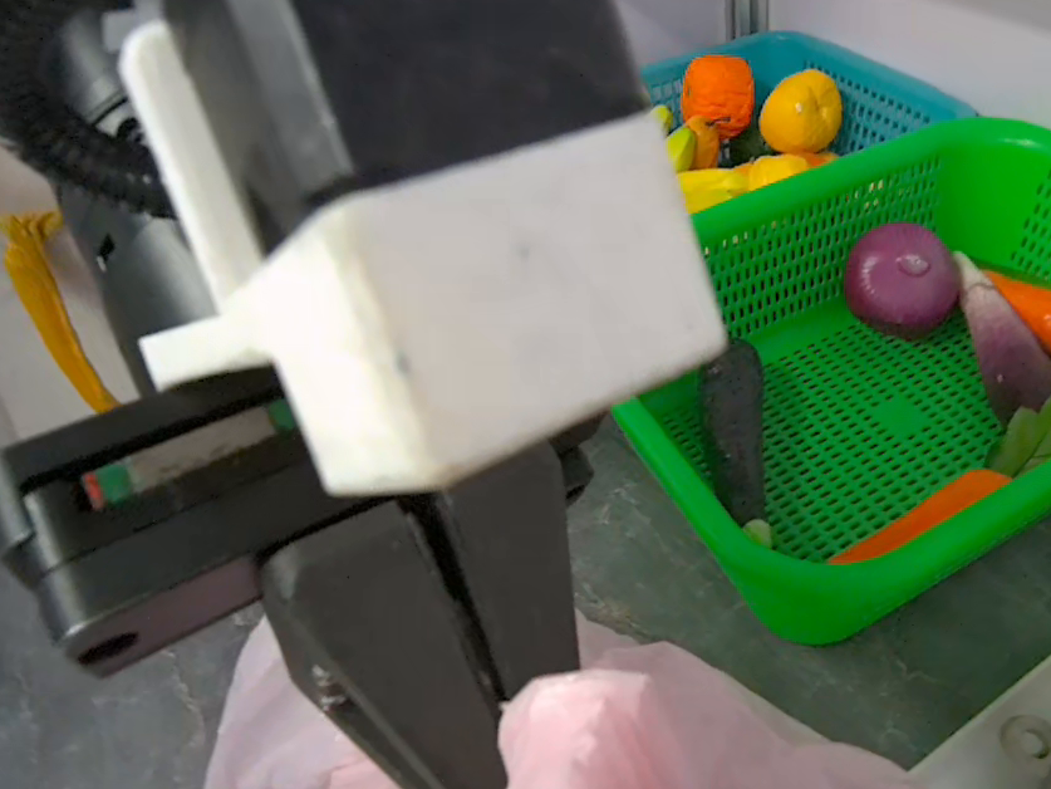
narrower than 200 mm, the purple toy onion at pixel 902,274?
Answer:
Yes.
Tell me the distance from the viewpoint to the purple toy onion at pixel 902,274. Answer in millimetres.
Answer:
543 mm.
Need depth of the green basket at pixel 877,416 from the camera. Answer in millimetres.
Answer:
529 mm.
